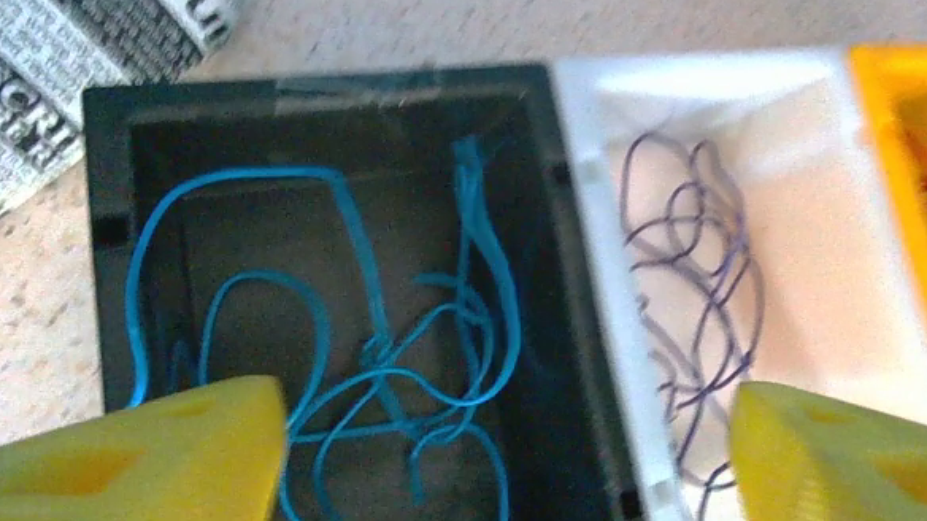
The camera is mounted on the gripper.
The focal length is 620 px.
Q1. Along the approach vector, what's the offset from the TCP to the black bin at (100, 205) (cm)? Just the number.
A1. 4.9

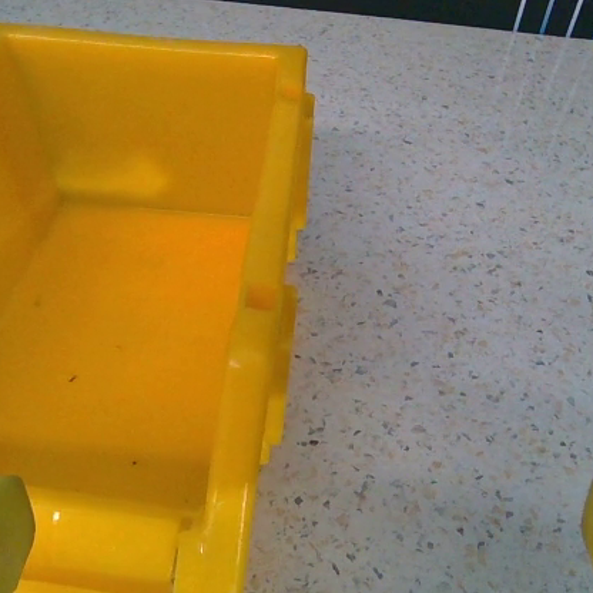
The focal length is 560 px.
Q2. Along the approach vector, what's the offset from the TCP to the yellow bin at (97, 335) (cm)? Just the number.
A2. 10.9

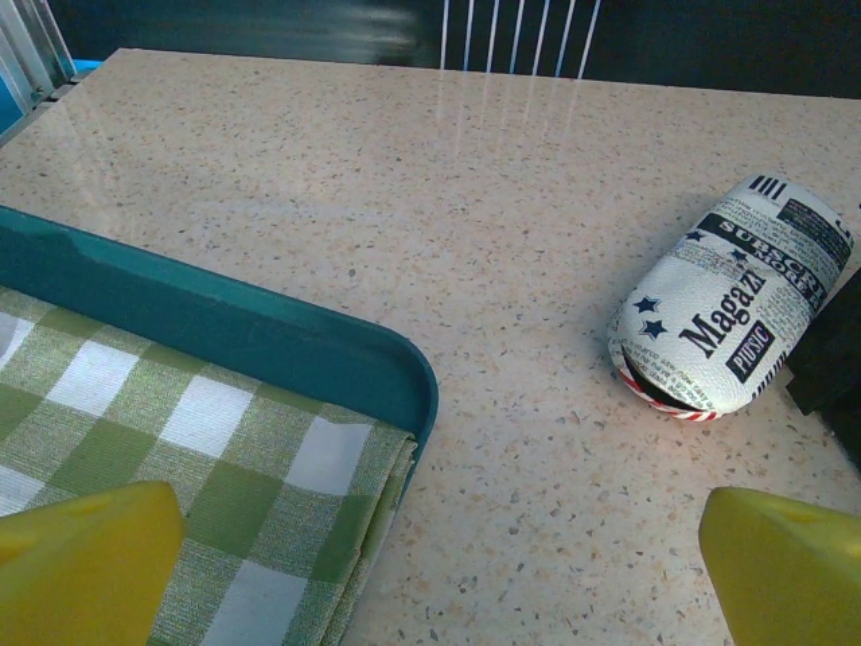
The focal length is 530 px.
Q3. Along the approach vector, what's the offset from the TCP to the green checked cloth at (163, 446) (cm)? Just the number.
A3. 6.7

